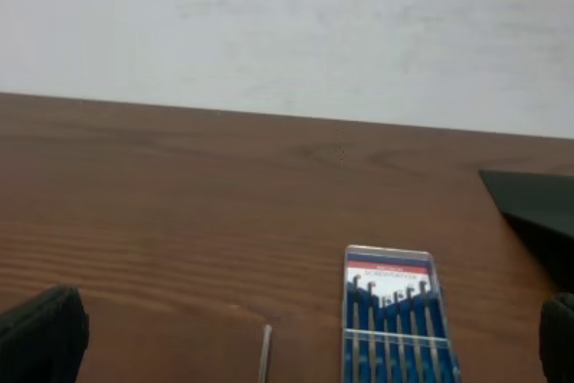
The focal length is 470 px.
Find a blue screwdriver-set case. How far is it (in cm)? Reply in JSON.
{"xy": [400, 365], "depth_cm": 28.1}
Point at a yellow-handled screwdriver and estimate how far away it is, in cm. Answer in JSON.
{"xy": [262, 379], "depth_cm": 28.2}
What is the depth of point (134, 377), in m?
0.279
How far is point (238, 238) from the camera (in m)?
0.401
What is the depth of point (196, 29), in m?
0.591
